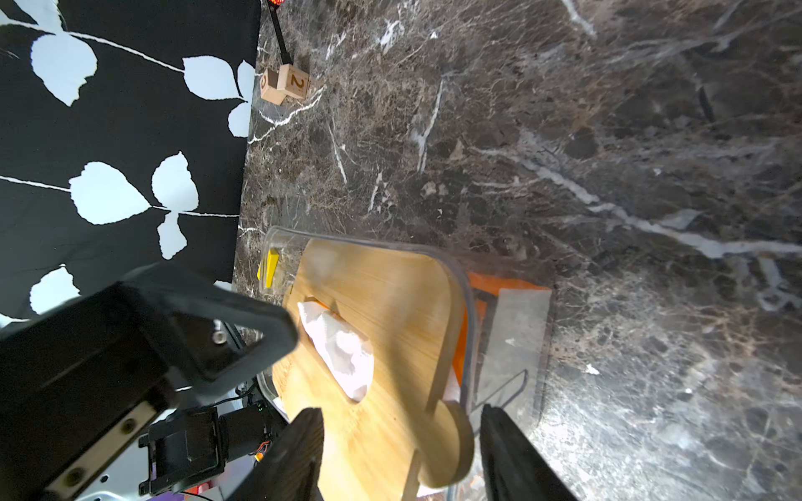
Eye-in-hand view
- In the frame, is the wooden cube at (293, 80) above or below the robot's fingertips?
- above
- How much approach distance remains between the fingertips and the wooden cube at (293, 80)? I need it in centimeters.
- approximately 37.7cm
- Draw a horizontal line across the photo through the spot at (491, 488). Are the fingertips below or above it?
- above
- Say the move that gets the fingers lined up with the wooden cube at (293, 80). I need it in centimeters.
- 14.4cm left and 11.8cm up
